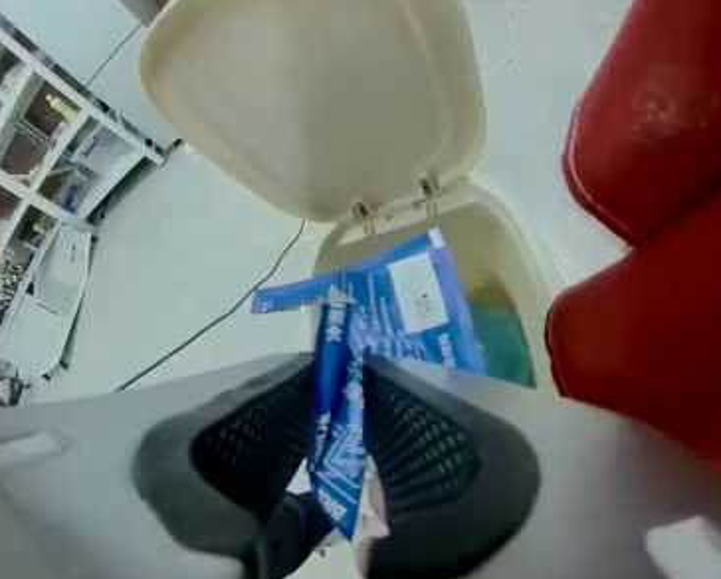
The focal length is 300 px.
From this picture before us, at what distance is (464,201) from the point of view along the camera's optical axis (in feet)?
0.84

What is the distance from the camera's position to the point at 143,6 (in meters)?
0.93

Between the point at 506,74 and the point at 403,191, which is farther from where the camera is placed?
the point at 506,74

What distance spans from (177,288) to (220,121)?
3.708ft

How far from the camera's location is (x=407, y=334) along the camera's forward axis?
0.13m

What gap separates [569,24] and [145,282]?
199.7 cm

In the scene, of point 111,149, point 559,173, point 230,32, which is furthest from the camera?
point 111,149

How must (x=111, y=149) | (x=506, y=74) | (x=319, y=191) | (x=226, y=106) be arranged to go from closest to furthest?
(x=226, y=106) → (x=319, y=191) → (x=506, y=74) → (x=111, y=149)

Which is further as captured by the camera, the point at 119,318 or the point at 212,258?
the point at 119,318

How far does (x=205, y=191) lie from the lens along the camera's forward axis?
1217 millimetres

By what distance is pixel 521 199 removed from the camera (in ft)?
2.04

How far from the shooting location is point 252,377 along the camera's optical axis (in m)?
0.09

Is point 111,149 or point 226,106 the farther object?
point 111,149

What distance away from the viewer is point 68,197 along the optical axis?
1.90m

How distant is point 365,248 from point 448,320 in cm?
19.1

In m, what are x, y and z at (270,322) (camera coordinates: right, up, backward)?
(-0.251, -0.098, -0.836)

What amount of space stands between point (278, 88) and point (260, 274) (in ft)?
2.68

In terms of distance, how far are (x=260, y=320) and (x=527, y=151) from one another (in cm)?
85.0

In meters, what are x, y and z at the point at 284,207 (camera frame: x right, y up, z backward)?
(-0.068, 0.072, -0.253)

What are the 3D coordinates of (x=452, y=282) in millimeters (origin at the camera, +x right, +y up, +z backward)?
(40, 2, -131)

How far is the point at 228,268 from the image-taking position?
97.5cm

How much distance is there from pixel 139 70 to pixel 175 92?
0.02 metres

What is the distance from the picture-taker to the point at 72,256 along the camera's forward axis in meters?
1.52
